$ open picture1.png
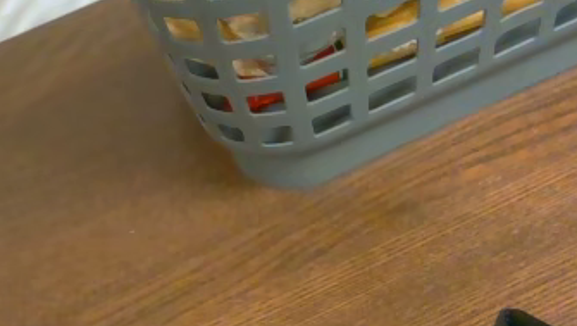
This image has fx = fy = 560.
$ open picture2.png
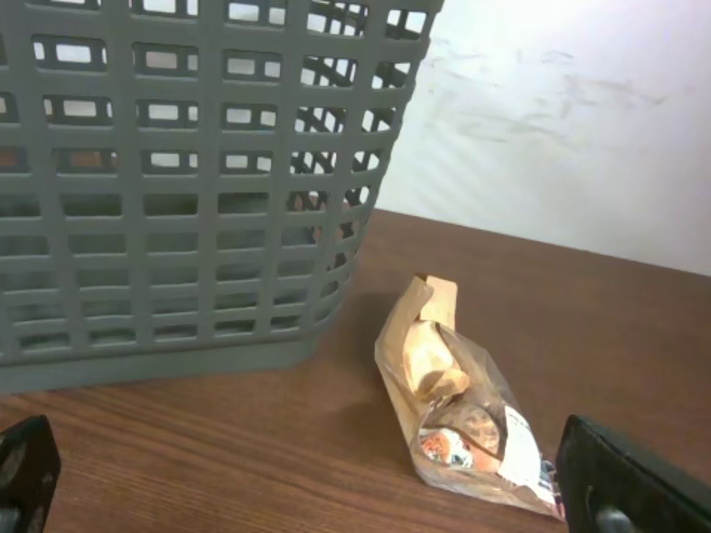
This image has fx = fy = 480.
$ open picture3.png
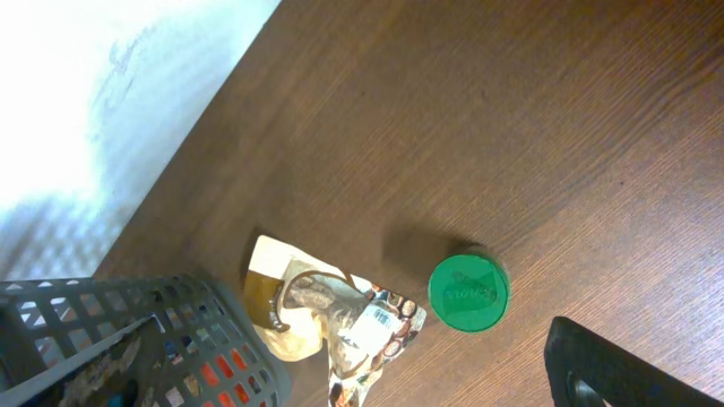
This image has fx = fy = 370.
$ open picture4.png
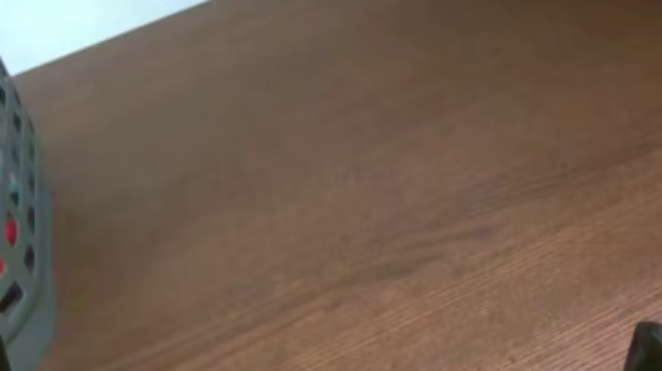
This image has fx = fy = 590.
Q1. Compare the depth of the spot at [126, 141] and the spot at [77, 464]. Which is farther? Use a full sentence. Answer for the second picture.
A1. For the spot at [126, 141] versus the spot at [77, 464], the deeper object is the spot at [77, 464].

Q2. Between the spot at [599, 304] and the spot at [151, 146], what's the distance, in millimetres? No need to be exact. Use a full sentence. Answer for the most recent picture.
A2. Going straight from the spot at [599, 304] to the spot at [151, 146] covers 327mm.

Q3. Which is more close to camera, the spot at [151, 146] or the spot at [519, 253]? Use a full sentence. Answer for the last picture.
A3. Out of the spot at [151, 146] and the spot at [519, 253], closest to the camera is the spot at [519, 253].

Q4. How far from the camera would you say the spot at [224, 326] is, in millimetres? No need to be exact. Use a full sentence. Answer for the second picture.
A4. In camera coordinates, the spot at [224, 326] has a depth of 312mm.

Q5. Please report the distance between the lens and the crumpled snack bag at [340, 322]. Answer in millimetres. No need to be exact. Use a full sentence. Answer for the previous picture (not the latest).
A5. The picture puts the crumpled snack bag at [340, 322] at a depth of 391mm.

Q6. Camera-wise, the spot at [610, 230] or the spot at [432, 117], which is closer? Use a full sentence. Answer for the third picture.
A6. Between the spot at [610, 230] and the spot at [432, 117], the one closer to the camera is the spot at [610, 230].

